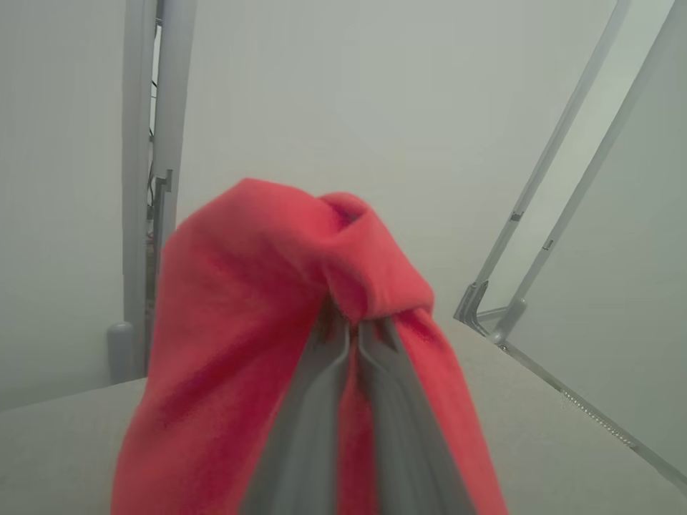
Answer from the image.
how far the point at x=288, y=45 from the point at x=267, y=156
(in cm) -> Around 16.3 centimeters, point to point.
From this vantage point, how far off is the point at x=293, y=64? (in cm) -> Looks like 50.7 centimeters.
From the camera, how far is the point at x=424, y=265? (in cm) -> 95.7 centimeters or so.
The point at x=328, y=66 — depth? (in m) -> It's 0.534 meters away.
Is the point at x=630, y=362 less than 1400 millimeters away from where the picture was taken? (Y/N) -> Y
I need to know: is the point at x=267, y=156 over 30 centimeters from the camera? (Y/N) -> Y
